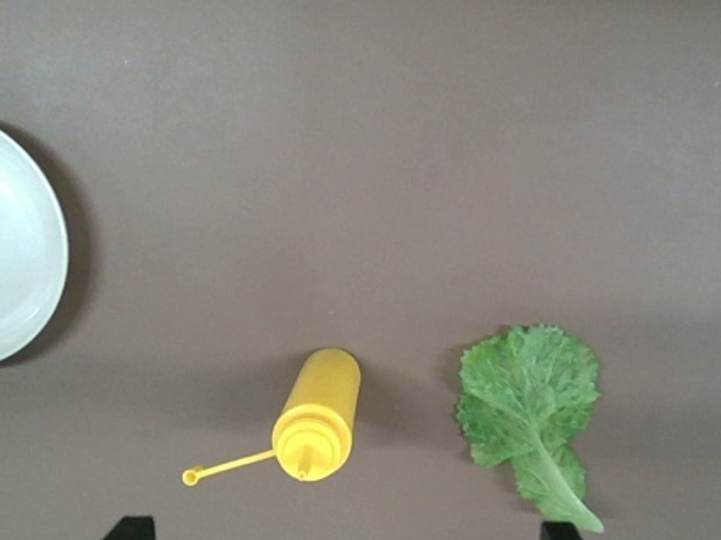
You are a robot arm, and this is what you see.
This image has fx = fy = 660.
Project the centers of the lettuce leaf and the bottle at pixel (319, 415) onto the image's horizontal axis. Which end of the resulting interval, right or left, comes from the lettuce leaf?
right

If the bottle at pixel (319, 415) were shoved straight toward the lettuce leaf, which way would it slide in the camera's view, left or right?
right

